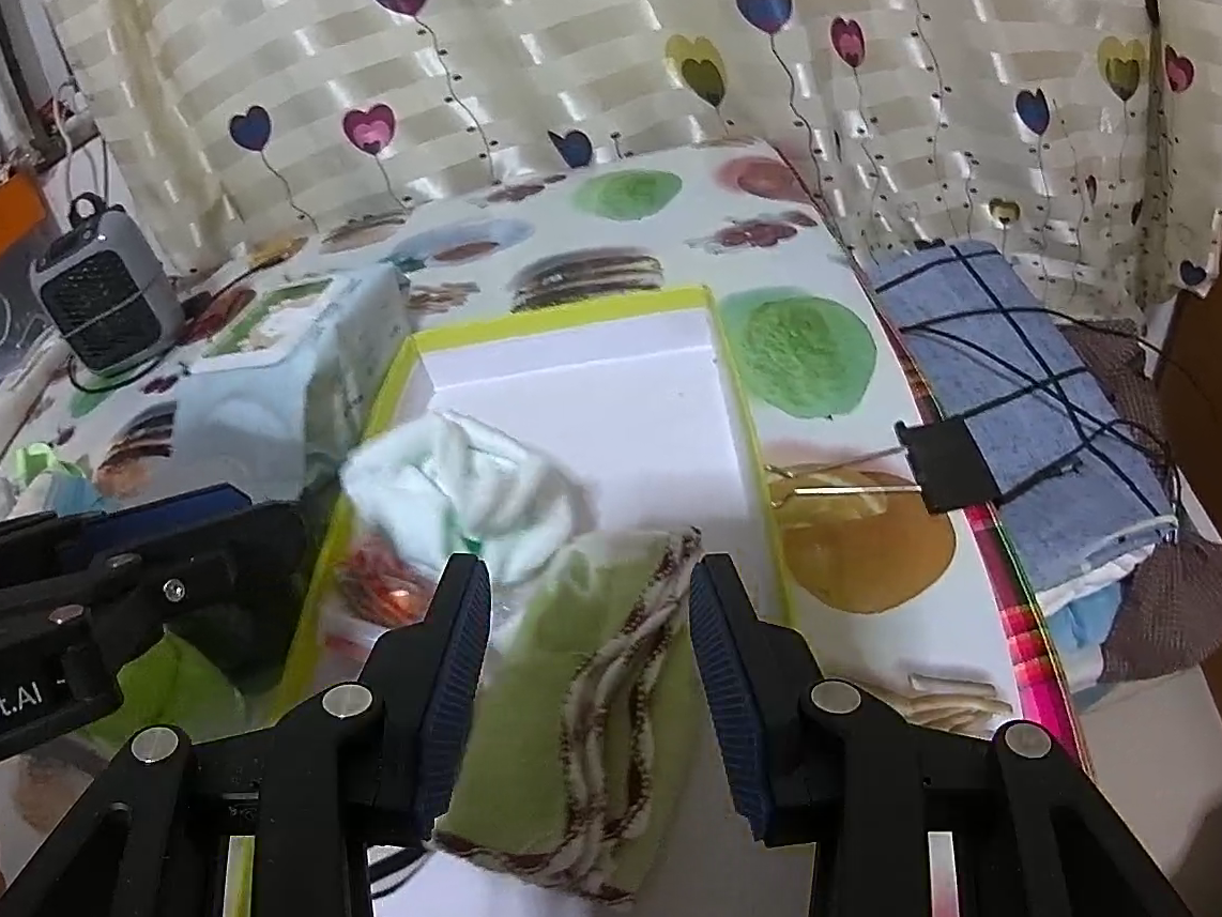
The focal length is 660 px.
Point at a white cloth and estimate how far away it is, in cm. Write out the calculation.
Pixel: (447, 485)
Opposite edges: (391, 430), (540, 569)
Size in the image = √((540 − 391)² + (569 − 430)²) = 204 px
True size ≈ 6.5 cm
Depth = focal length × true size ÷ size in the image = 660 × 6.5 ÷ 204 = 21.0 cm
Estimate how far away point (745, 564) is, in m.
0.216
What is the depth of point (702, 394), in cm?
29.2
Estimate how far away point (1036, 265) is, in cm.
59.8
